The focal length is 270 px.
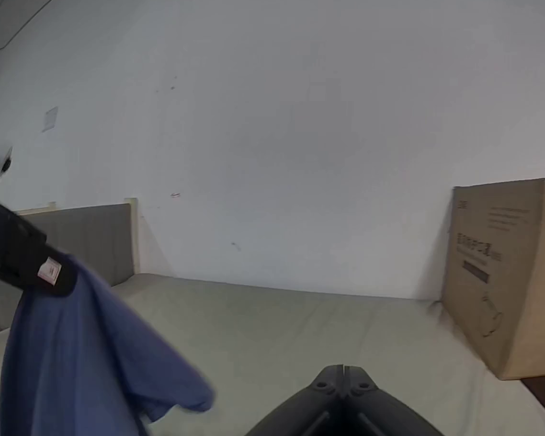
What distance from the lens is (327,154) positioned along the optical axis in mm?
1093

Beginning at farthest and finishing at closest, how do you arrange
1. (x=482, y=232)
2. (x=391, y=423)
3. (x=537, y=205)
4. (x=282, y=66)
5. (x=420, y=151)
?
(x=282, y=66), (x=420, y=151), (x=482, y=232), (x=537, y=205), (x=391, y=423)

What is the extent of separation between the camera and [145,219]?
1.369 meters

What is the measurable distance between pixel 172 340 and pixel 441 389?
693mm

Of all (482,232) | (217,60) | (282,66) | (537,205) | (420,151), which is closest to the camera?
(537,205)

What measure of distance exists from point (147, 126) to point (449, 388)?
1635 millimetres

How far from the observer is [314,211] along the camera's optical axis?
3.684 ft

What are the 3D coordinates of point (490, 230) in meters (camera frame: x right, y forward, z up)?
(0.615, 0.605, -0.018)

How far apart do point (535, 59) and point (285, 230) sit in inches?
59.42

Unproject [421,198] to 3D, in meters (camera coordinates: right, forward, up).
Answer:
(0.596, 0.994, 0.093)

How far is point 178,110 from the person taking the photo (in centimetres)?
128.2

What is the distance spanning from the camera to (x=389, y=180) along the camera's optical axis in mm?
1028

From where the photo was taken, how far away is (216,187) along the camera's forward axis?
1242 mm

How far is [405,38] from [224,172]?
101.2 cm

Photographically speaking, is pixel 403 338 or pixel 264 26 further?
pixel 264 26

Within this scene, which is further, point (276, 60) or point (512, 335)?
point (276, 60)

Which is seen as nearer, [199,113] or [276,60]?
[276,60]

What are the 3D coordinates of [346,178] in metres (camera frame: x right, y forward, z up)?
(0.295, 1.077, 0.163)

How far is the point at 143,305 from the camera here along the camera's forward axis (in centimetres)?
92.5

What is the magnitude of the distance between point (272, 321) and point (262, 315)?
0.062 meters

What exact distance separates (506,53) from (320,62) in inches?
35.30

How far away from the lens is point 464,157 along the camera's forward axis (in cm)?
92.5

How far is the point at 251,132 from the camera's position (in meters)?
1.181
